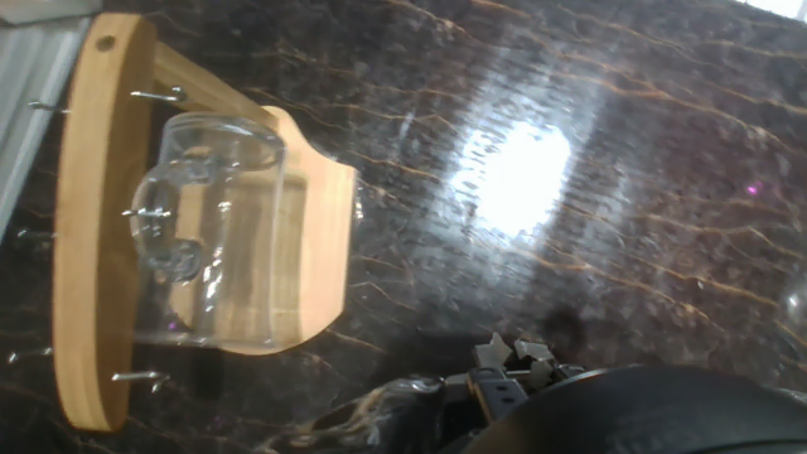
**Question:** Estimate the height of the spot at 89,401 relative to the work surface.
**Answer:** Its height is 21.0 centimetres.

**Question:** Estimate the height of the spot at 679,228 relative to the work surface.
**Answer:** Its height is 0.0 centimetres.

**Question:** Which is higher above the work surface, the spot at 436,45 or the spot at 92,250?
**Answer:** The spot at 92,250 is higher.

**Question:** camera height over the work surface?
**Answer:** The camera is at 46.0 centimetres.

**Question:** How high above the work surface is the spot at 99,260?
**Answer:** Its height is 21.7 centimetres.

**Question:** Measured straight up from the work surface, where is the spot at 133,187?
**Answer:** It's 20.0 centimetres up.

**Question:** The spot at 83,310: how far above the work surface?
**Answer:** It's 21.6 centimetres up.

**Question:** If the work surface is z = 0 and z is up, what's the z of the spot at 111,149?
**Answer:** It's 21.8 centimetres up.

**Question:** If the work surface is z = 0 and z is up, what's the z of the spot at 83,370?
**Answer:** It's 21.3 centimetres up.

